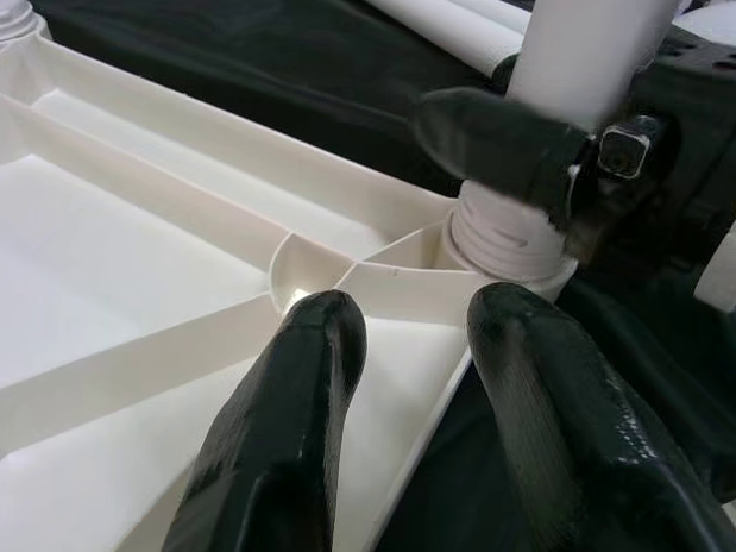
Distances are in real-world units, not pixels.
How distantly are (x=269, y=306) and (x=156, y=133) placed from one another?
169 millimetres

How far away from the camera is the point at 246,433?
6.0cm

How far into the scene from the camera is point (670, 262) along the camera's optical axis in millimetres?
126

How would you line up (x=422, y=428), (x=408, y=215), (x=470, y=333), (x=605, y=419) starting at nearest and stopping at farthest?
(x=605, y=419)
(x=470, y=333)
(x=422, y=428)
(x=408, y=215)

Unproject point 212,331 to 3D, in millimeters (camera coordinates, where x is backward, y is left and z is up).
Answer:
(-179, 57, -20)

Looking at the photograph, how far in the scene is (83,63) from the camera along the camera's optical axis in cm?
29.0

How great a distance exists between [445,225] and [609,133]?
0.099m

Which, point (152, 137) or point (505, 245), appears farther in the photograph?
point (152, 137)

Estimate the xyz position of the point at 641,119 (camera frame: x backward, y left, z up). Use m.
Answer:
(-0.114, -0.065, 0.037)

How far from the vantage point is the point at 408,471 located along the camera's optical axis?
147mm

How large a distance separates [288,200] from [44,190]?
0.427 ft

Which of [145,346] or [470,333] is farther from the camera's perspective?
[145,346]

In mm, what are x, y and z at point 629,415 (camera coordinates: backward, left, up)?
(-59, -32, -17)

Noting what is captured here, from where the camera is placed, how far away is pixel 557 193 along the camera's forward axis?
0.124m

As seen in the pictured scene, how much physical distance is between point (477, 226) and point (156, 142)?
0.679ft

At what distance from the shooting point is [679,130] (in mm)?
112

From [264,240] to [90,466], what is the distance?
10.7cm

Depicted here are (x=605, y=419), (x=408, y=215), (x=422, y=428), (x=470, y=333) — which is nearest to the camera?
(x=605, y=419)

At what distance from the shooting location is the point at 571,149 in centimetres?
12.0

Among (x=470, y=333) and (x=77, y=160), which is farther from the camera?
(x=77, y=160)

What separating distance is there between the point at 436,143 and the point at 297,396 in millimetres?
110

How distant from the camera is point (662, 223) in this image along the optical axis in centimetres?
12.1

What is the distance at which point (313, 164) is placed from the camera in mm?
252
